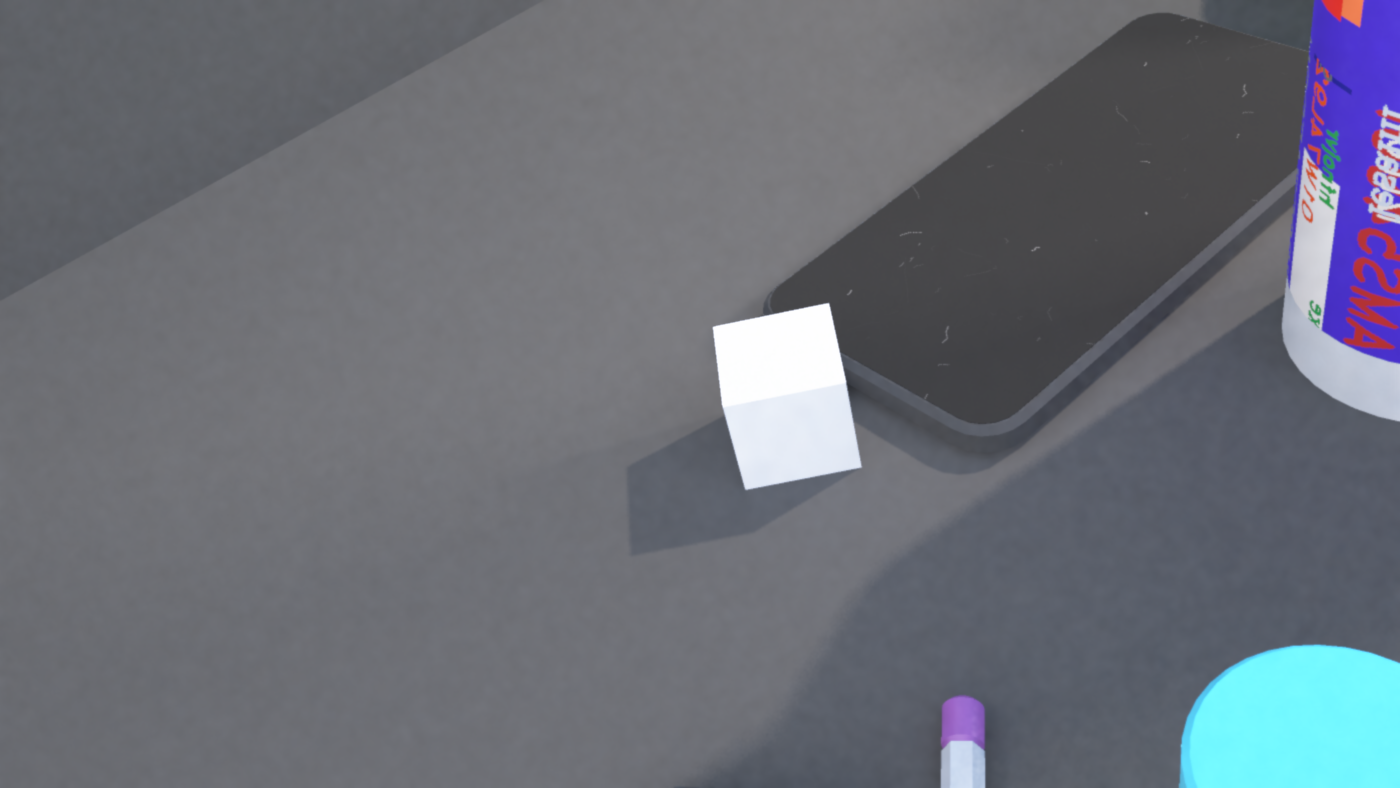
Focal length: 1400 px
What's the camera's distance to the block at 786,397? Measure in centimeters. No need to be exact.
Around 28 cm.

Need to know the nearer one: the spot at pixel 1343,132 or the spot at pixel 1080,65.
The spot at pixel 1343,132.

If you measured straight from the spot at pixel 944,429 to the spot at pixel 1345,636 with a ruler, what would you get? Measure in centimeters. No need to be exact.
Around 9 cm.

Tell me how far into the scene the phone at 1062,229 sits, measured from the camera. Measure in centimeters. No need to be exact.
Around 32 cm.

